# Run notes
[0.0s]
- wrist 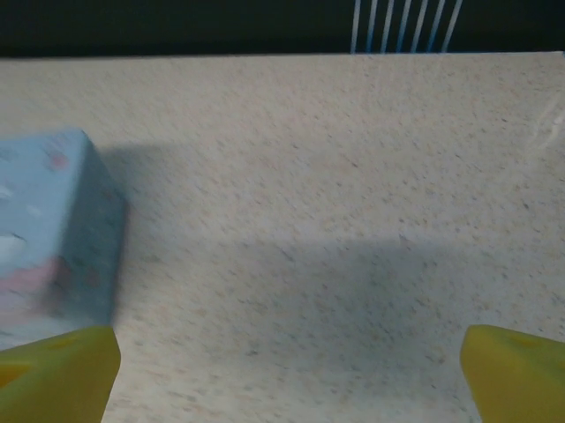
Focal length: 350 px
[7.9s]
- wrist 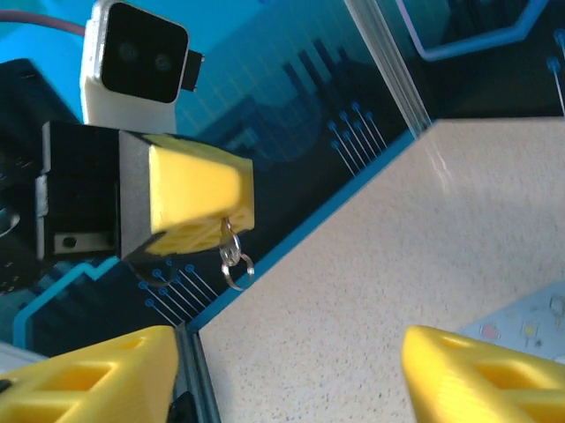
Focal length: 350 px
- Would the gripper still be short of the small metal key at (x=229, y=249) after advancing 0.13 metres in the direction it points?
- Nope
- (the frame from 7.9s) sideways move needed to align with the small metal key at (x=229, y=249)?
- 0.025 metres to the left
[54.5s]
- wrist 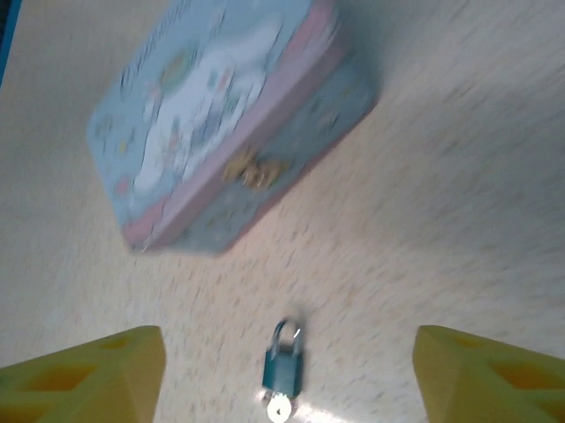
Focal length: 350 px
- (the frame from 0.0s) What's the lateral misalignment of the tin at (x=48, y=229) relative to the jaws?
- 0.128 metres to the left
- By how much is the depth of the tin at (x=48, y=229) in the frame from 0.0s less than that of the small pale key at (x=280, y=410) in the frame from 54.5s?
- 0.034 metres
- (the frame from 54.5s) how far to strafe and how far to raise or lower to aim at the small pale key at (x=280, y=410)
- 0.003 metres to the left, then 0.136 metres down
